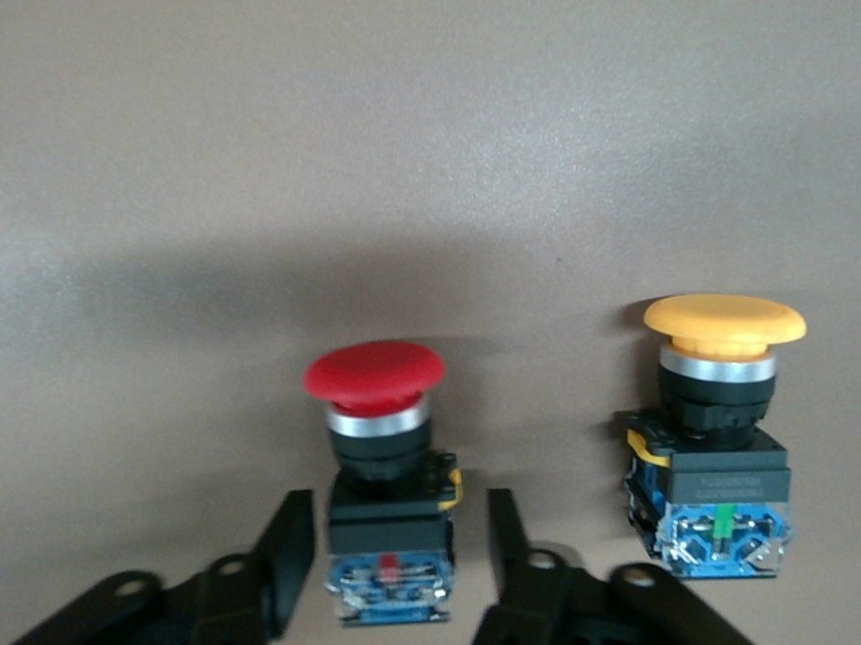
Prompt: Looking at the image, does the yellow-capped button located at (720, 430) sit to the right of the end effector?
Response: yep

